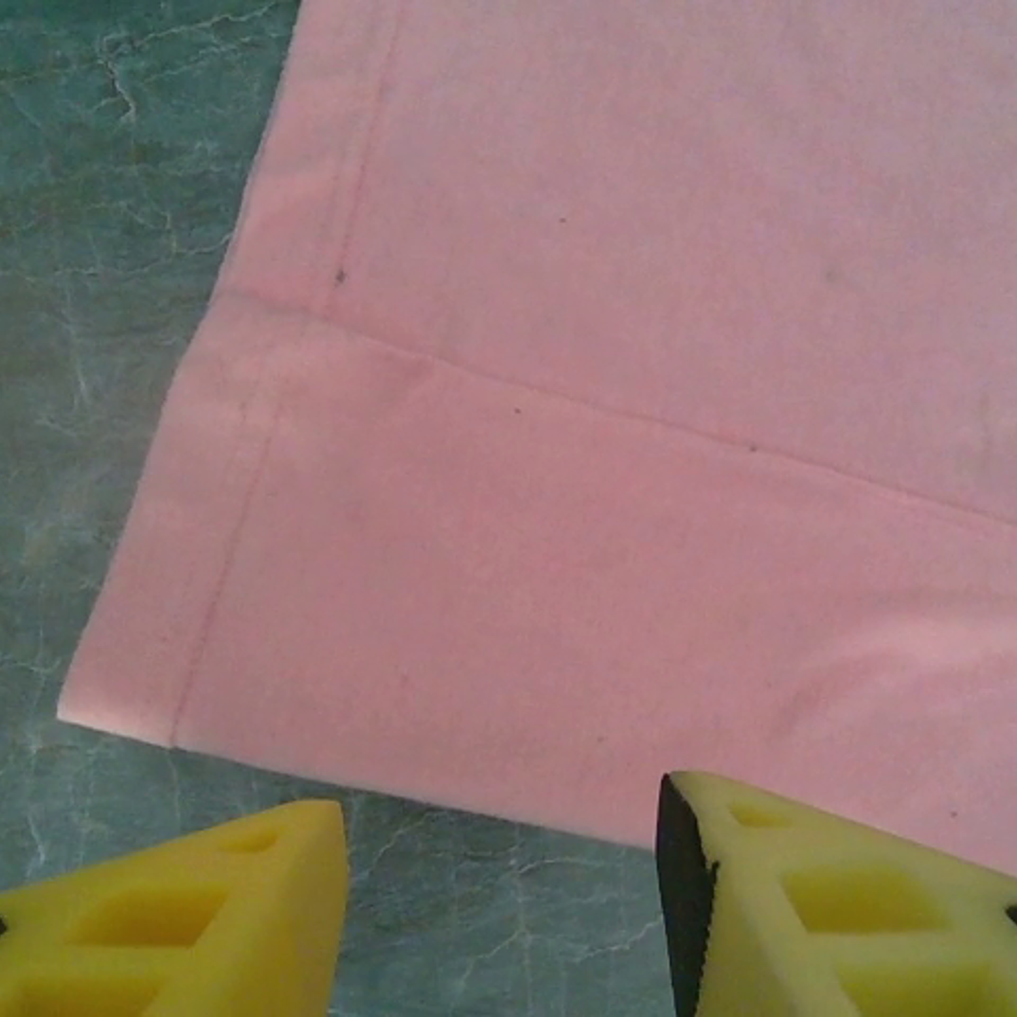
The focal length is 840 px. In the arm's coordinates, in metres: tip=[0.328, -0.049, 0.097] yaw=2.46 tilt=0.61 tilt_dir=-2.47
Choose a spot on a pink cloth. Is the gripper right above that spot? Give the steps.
Pink cloth: at (676, 393)
Going straight down, the gripper lands at: (447, 730)
Gap right in the image: about 0.053 m
Gap up in the image: about 0.075 m
Image right, in the arm's axes = (cos(yaw), sin(yaw)) = (cos(2.46), sin(2.46)) = (-0.777, 0.630)
Image up, in the arm's axes = (-sin(yaw), cos(yaw)) = (-0.630, -0.777)
Move = gap right * image right + gap up * image up = 0.053 * (-0.777, 0.630) + 0.075 * (-0.630, -0.777) = (-0.088, -0.025) m
New position = tip + move = (0.328, -0.049) + (-0.088, -0.025) = (0.240, -0.074) m
Length of the move = sqrt((-0.088)^2 + (-0.025)^2) = 0.091 m
Lined up (within 0.02 m)? 0.091 >= 0.02, so no
